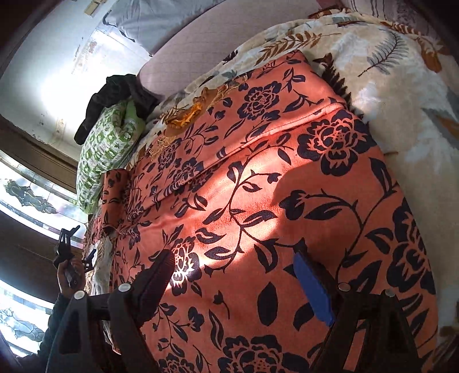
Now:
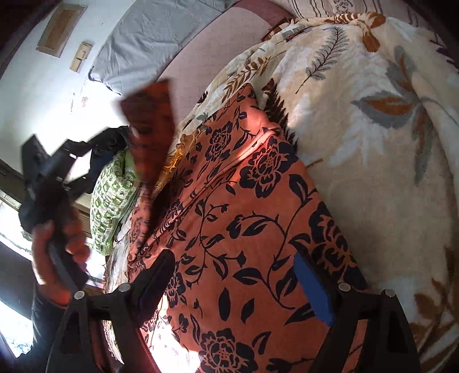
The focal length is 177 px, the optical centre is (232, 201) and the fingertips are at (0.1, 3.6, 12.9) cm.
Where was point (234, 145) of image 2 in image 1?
[285, 107]
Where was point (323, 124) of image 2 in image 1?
[396, 117]
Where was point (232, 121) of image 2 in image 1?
[281, 82]
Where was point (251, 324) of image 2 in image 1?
[309, 332]
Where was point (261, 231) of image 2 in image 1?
[333, 217]
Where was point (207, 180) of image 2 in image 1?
[247, 139]
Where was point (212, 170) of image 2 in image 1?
[254, 129]
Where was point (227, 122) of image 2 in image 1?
[272, 82]
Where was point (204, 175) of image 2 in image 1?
[240, 133]
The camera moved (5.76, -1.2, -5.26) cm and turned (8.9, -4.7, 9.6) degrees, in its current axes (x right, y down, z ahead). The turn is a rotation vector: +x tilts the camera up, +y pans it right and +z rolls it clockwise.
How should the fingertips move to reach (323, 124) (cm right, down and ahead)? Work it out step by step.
Match in image 1: (396, 117)
Lens distortion: too large to triangulate
Estimated depth: about 15.2 cm
Right of the camera: about 9.4 cm
Down from the camera: about -8.0 cm
Offset = (right, down, depth) - fingertips = (9.4, -8.0, 15.2) - (0.1, 3.6, 12.9) = (9.3, -11.6, 2.3) cm
Would the fingertips close on that exact spot? no
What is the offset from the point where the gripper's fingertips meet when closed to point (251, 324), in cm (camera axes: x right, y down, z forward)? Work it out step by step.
Match in image 1: (309, 332)
Lens distortion: too large to triangulate
Estimated depth: about 12.1 cm
Right of the camera: about 1.6 cm
Down from the camera: about 10.2 cm
Offset = (right, down, depth) - fingertips = (1.6, 10.2, 12.1) - (0.1, 3.6, 12.9) = (1.5, 6.6, -0.8) cm
Would the fingertips close on that exact spot? no
